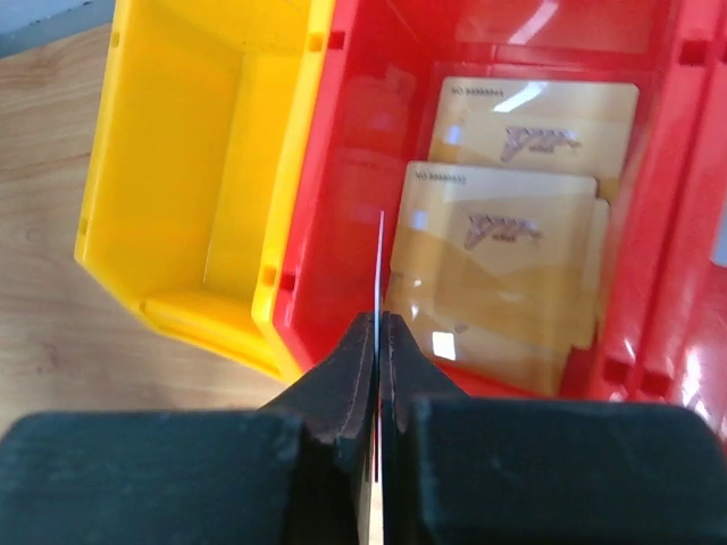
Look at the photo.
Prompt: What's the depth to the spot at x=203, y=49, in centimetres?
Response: Approximately 25.8 centimetres.

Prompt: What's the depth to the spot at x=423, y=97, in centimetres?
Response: Approximately 23.3 centimetres.

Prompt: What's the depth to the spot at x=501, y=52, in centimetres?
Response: Approximately 22.3 centimetres.

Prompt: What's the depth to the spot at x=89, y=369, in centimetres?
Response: Approximately 35.1 centimetres.

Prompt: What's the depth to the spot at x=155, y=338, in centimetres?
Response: Approximately 32.2 centimetres.

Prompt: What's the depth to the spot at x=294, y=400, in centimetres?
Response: Approximately 8.4 centimetres.

